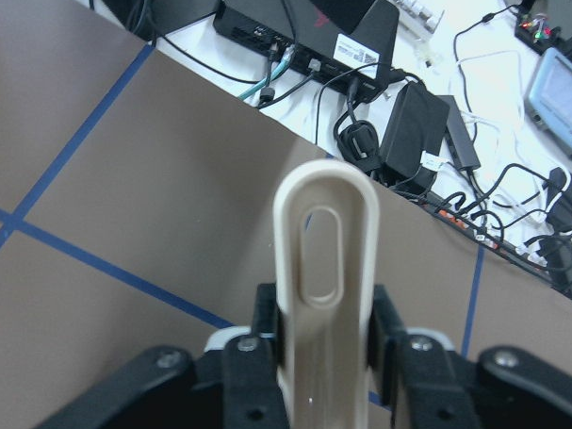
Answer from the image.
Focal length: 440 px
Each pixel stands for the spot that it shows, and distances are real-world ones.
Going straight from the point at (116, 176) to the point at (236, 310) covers 17.1cm.
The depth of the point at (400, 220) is 54.6cm.
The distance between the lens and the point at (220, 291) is 41.6cm.
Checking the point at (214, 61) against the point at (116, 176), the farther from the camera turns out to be the point at (214, 61).
